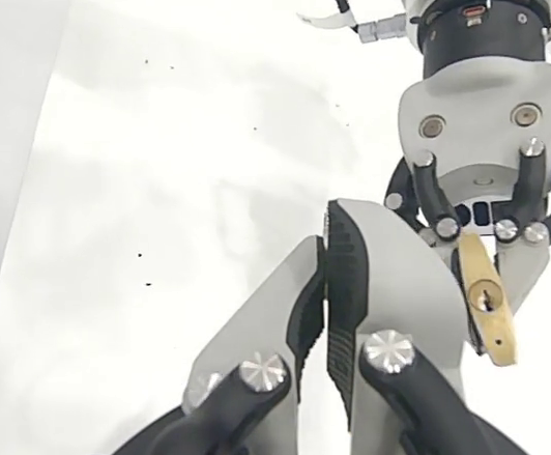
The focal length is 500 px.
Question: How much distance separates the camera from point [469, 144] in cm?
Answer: about 21.4 cm

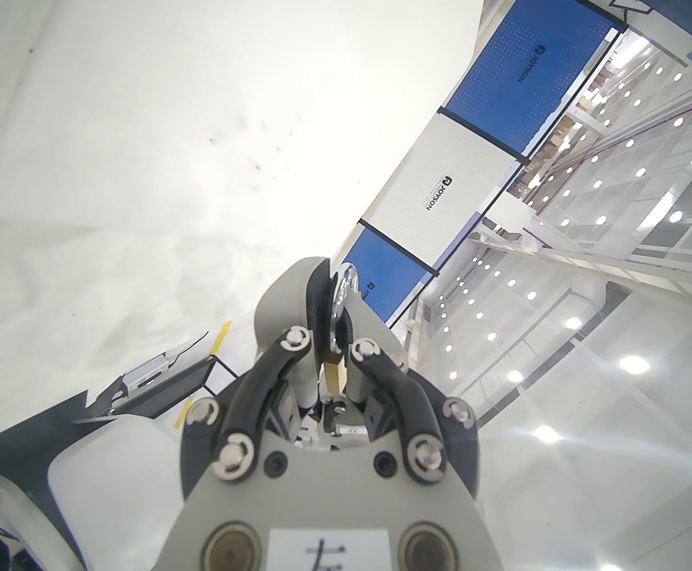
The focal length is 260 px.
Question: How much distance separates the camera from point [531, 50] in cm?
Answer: about 223.8 cm

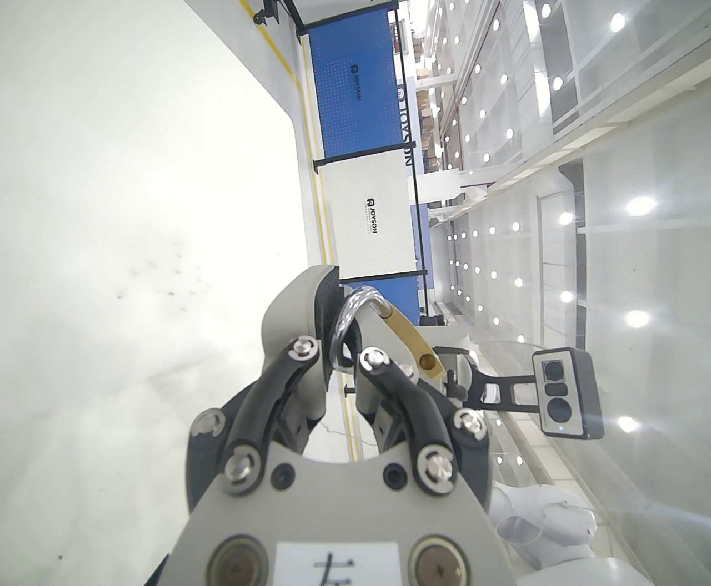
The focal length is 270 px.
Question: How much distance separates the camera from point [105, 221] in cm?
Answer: about 20.5 cm

